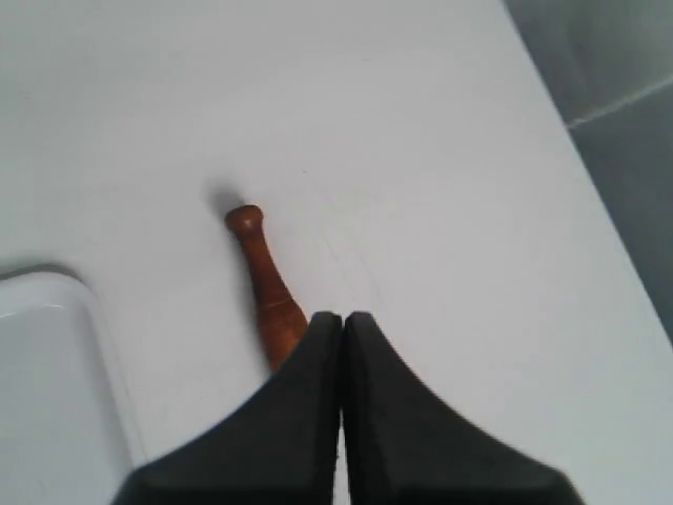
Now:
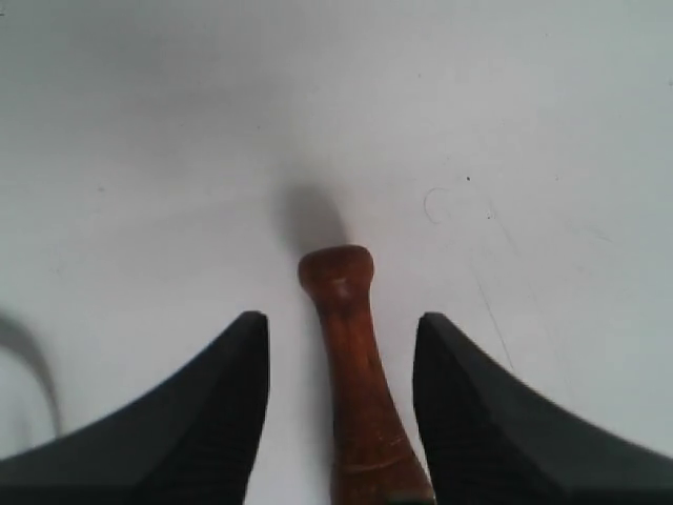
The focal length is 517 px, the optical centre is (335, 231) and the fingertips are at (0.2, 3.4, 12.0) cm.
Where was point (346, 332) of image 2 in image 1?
[254, 247]
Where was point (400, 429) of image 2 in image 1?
[285, 288]
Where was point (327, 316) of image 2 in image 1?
[243, 241]
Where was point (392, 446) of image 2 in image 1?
[282, 294]
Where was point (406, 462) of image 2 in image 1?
[290, 301]
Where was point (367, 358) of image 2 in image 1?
[265, 257]
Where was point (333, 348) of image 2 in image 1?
[248, 255]
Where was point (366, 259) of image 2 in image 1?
[258, 210]
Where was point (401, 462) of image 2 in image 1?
[288, 301]
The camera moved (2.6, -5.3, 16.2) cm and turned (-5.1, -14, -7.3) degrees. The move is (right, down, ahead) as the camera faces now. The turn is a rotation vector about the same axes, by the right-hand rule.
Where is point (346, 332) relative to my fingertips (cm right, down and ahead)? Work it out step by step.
In image 1: (254, 247)
Lens distortion: small
Without the rotation = (254, 247) rotated by (5.1, 14, 7.3) degrees = (382, 199)
Parallax in y = 199 - 332 = -133 px
Pixels from centre = 199 - 231 = -32 px
Depth = (focal length × move down - pixels from centre × move ahead) / parallax = (517 × (-5.3) - (-32) × 16.2) / (-133) = (-2740.1 - (-518.4)) / (-133) = -2221.7 / (-133) = 16.7 cm
Right of the camera = (x - centre x) × depth / focal length = (346 - 335) × 16.7 / 517 = 0.4 cm
Down from the camera = (y - centre y) × depth / focal length = (332 - 231) × 16.7 / 517 = 3.3 cm
From the fingertips = (right, down, depth) - fingertips = (0.4, 3.3, 16.7) - (0.2, 3.4, 12.0) = (0.2, -0.1, 4.7) cm
Between the fingers? no
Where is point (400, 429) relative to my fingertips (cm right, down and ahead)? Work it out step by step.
In image 1: (285, 288)
Lens distortion: small
Without the rotation = (285, 288) rotated by (5.1, 14, 7.3) degrees = (408, 243)
Parallax in y = 243 - 429 = -186 px
Pixels from centre = 243 - 231 = 12 px
Depth = (focal length × move down - pixels from centre × move ahead) / parallax = (517 × (-5.3) - 12 × 16.2) / (-186) = (-2740.1 - 194.4) / (-186) = -2934.5 / (-186) = 15.8 cm
Right of the camera = (x - centre x) × depth / focal length = (400 - 335) × 15.8 / 517 = 2.0 cm
Down from the camera = (y - centre y) × depth / focal length = (429 - 231) × 15.8 / 517 = 6.1 cm
From the fingertips = (right, down, depth) - fingertips = (2.0, 6.1, 15.8) - (0.2, 3.4, 12.0) = (1.8, 2.7, 3.8) cm
Between the fingers? no
